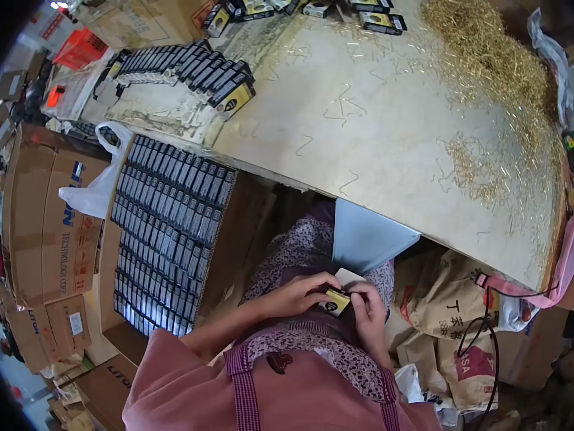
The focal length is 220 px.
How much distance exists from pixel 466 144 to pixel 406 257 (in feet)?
2.326

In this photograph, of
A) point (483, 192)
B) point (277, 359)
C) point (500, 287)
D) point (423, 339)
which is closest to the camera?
point (277, 359)

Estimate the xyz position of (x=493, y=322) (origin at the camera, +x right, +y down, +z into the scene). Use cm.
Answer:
(56.2, 29.4, 34.6)

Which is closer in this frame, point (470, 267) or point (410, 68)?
point (410, 68)

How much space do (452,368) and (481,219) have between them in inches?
29.31

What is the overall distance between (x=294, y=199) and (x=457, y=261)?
28.93 inches

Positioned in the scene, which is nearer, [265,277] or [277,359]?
[277,359]

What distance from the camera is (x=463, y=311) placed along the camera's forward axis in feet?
1.471

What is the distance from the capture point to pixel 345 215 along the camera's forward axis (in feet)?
1.093

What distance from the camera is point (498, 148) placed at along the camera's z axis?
10.62 inches

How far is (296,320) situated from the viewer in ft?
1.149

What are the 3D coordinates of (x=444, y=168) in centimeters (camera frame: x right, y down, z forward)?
(25.9, -8.0, 29.1)

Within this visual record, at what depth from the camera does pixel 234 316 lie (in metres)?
0.331

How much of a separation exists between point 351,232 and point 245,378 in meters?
0.263

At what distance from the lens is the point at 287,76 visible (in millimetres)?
330

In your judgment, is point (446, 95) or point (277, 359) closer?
point (277, 359)

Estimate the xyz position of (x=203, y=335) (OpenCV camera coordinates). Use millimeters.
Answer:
(-145, 202, 316)

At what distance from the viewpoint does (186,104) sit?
0.352 metres

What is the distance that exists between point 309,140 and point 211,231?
23.1 centimetres

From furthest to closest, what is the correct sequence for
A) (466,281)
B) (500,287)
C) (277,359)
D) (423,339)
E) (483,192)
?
(423,339) > (466,281) > (500,287) > (483,192) > (277,359)

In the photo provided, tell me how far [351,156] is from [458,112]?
250 millimetres

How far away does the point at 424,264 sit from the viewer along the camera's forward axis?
0.714 meters

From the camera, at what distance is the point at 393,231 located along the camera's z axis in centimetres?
31.5
